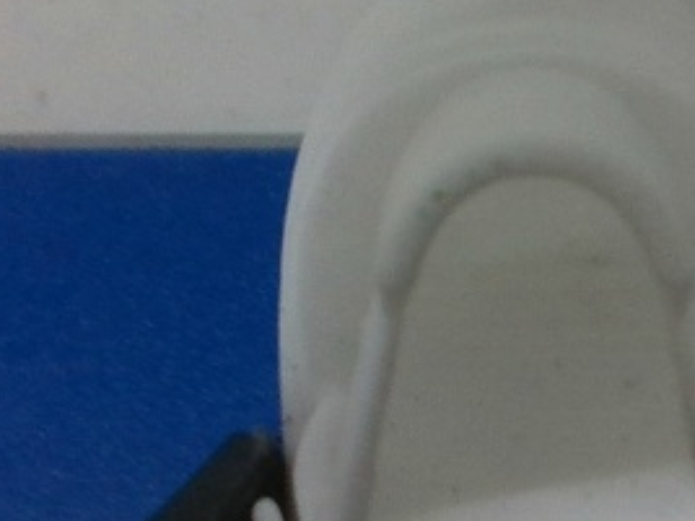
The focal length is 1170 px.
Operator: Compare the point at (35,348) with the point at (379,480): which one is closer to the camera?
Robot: the point at (379,480)
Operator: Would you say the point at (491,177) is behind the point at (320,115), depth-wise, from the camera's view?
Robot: no
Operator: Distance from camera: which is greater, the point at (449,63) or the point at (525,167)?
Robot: the point at (449,63)
